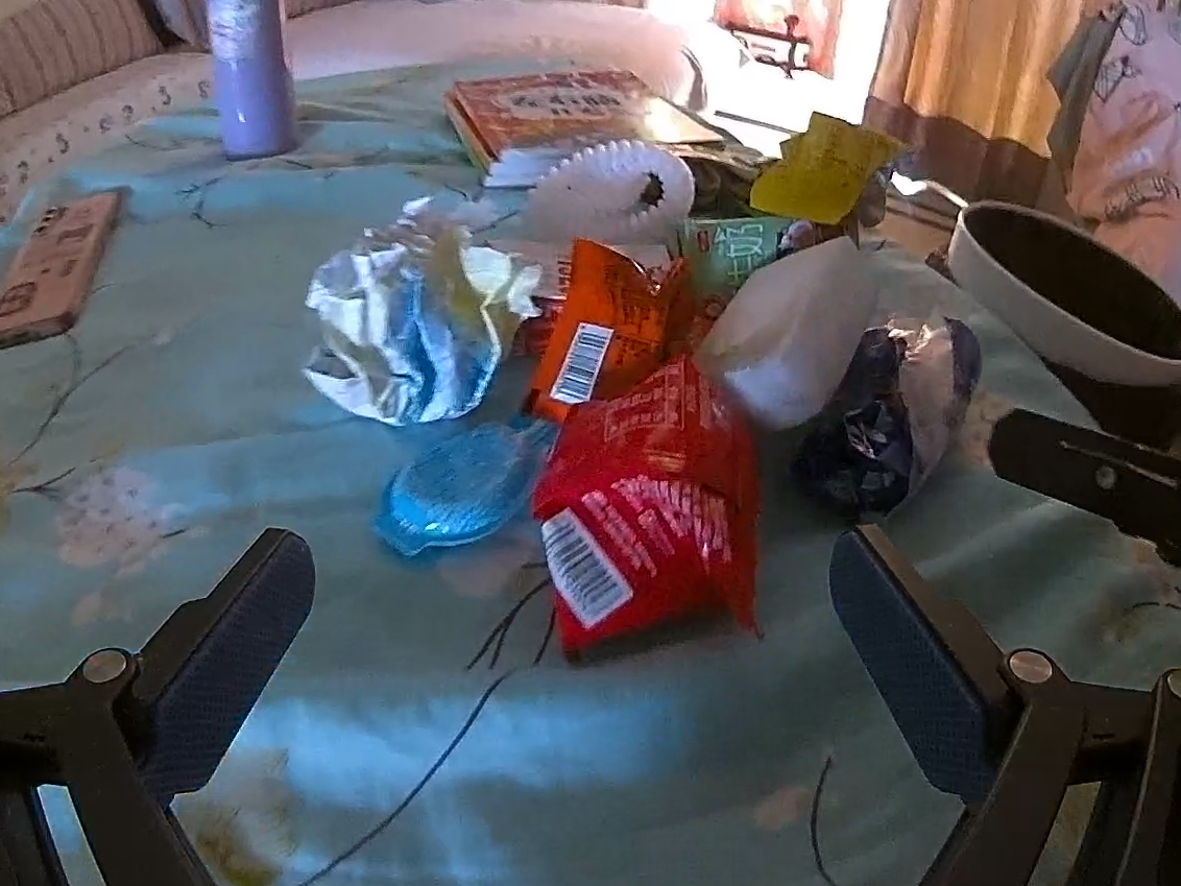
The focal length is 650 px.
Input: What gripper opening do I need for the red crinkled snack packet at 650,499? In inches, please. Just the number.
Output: 2.5
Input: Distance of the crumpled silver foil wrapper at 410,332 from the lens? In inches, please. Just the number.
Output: 7.7
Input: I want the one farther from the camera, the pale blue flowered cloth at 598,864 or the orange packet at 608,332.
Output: orange packet
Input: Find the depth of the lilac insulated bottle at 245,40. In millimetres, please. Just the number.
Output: 373
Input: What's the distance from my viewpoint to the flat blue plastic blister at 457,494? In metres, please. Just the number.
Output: 0.189
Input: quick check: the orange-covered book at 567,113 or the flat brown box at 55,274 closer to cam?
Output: flat brown box
